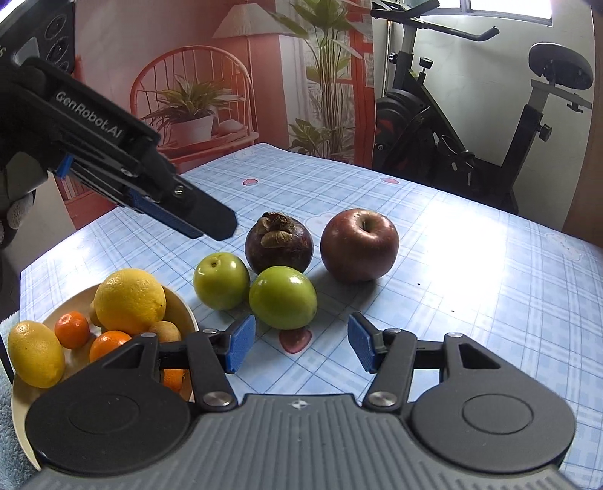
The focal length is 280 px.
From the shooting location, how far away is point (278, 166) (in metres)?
0.50

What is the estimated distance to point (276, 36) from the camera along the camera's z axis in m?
0.74

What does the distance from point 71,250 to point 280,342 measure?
1.213 feet

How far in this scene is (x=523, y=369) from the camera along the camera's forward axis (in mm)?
145

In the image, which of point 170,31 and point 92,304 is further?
point 170,31

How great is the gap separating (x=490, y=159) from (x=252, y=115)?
3.261 ft

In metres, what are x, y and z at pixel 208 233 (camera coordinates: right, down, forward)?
(-0.046, -0.008, 0.139)

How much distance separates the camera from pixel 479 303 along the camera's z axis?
20.4 centimetres

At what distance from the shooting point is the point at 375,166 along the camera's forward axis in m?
1.24

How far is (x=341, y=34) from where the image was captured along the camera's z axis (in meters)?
0.80

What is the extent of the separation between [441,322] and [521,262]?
14.2 cm

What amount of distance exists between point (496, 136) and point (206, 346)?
4.272 ft

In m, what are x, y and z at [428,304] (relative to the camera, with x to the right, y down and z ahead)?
(0.108, 0.046, 0.213)

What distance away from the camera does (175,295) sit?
0.670ft

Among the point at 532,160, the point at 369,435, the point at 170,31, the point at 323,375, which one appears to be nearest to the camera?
the point at 369,435

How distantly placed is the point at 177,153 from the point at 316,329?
837 millimetres

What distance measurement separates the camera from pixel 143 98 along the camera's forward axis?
0.68m

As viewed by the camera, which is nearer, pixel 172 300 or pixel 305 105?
pixel 172 300

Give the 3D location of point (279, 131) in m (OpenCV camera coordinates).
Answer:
(-0.065, -0.420, 0.943)

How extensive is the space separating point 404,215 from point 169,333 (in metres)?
0.29

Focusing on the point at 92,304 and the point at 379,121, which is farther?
the point at 379,121

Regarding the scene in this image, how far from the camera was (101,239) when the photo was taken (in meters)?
0.35

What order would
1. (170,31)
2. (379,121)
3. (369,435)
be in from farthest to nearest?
(379,121)
(170,31)
(369,435)
